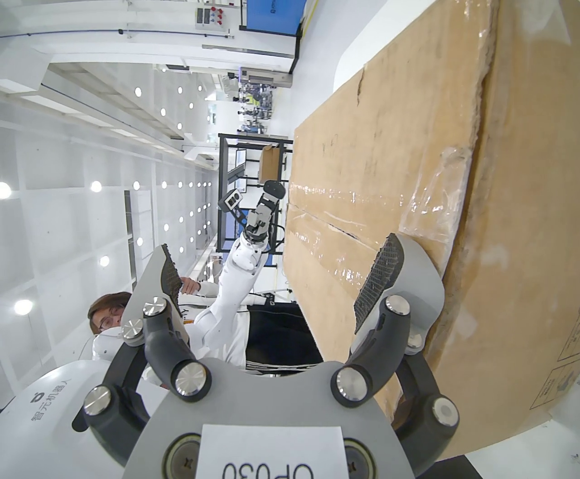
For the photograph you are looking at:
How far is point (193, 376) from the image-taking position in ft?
0.188

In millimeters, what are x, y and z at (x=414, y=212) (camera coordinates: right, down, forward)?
(59, -9, 92)

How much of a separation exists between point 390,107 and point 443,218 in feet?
0.221

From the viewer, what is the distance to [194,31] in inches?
118.16

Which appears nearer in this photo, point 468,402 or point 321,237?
point 468,402

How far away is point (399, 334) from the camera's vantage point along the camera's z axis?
0.066m

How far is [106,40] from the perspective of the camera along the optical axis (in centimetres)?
281.4

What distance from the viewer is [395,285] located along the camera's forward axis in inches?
3.00

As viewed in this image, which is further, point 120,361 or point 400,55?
point 400,55

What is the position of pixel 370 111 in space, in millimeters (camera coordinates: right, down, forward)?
(56, -74, 127)

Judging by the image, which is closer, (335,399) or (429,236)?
(335,399)

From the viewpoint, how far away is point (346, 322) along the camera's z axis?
161 mm

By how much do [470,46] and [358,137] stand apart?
83mm

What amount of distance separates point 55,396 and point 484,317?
0.522m

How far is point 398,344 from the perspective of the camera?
64mm

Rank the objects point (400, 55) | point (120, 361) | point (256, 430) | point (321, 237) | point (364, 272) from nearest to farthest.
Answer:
1. point (256, 430)
2. point (120, 361)
3. point (400, 55)
4. point (364, 272)
5. point (321, 237)

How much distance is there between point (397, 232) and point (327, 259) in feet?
0.345

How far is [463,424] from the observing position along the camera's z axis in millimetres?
94

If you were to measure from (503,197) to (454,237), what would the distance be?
2.0 centimetres

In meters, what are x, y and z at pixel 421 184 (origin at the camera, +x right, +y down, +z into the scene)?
(0.060, -0.021, 0.088)

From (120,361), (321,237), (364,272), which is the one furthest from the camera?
(321,237)

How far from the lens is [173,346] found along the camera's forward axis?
67 millimetres

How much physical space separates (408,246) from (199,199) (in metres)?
6.657
